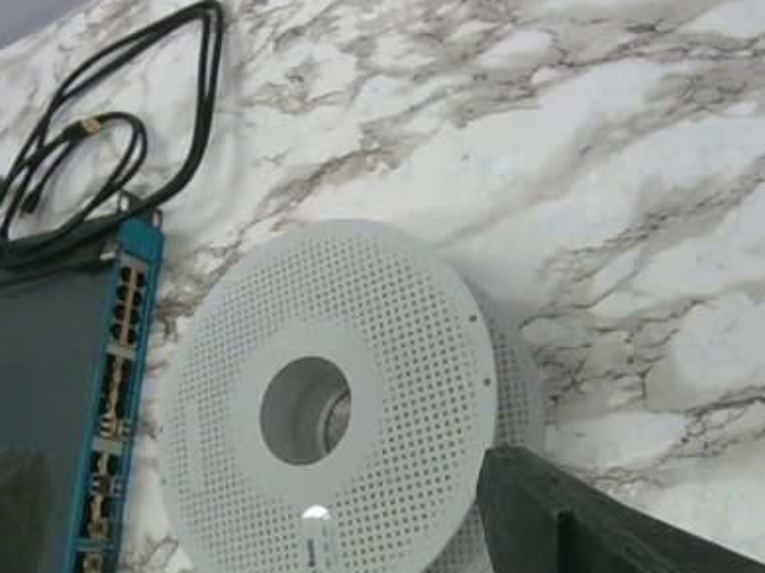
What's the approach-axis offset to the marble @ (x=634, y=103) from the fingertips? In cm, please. About 27.1 centimeters along the axis.
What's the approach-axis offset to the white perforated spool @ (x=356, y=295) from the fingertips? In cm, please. About 19.0 centimeters along the axis.
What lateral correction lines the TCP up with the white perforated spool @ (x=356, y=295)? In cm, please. 3.8 centimeters to the right or so.
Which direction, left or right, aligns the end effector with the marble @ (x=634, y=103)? right
